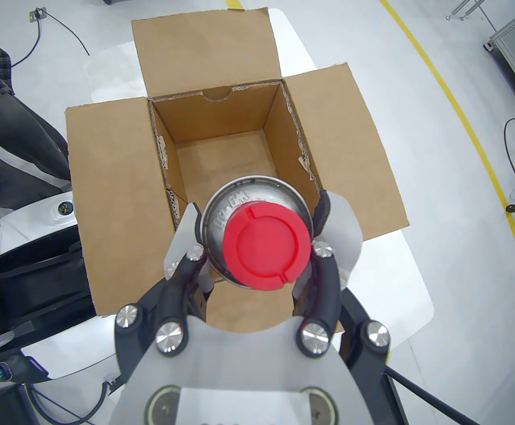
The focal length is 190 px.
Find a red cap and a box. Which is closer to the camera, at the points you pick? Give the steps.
Red cap: at (267, 241), depth: about 7.2 cm
Box: at (219, 117), depth: about 38.5 cm
Depths: 7.2 < 38.5
Answer: red cap
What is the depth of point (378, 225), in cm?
29.8
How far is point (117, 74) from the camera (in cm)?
45.6
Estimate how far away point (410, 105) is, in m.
1.411
